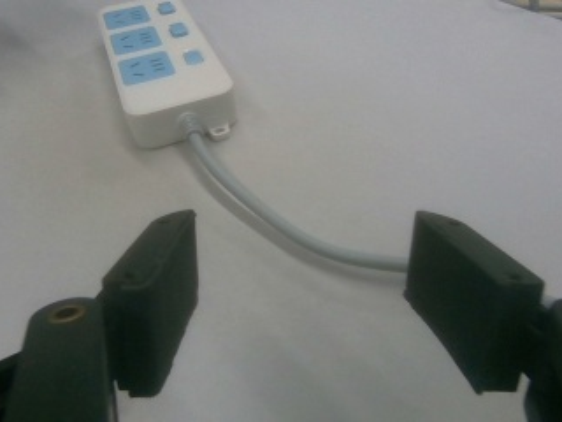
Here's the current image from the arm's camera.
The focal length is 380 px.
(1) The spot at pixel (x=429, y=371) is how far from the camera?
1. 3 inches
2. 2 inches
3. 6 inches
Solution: 3
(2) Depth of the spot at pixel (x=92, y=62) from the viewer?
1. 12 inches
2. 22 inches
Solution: 1
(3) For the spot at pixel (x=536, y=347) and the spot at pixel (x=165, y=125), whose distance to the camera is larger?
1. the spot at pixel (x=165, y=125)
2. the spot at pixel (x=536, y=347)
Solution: 1
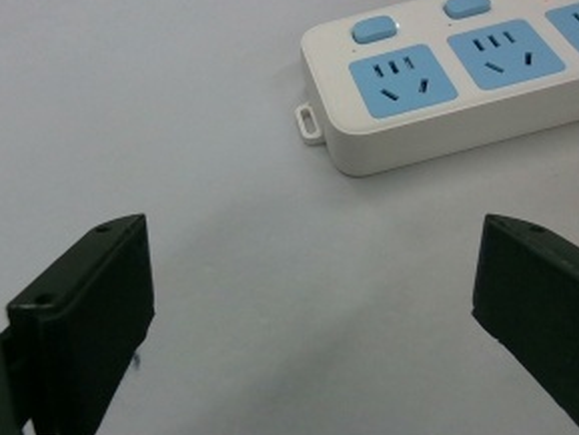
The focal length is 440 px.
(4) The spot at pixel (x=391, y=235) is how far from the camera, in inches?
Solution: 7 inches
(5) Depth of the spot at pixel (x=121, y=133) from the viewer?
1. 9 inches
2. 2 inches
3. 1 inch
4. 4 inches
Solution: 1
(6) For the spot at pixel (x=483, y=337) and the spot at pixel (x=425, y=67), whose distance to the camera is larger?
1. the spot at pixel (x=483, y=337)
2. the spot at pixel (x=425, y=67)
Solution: 2
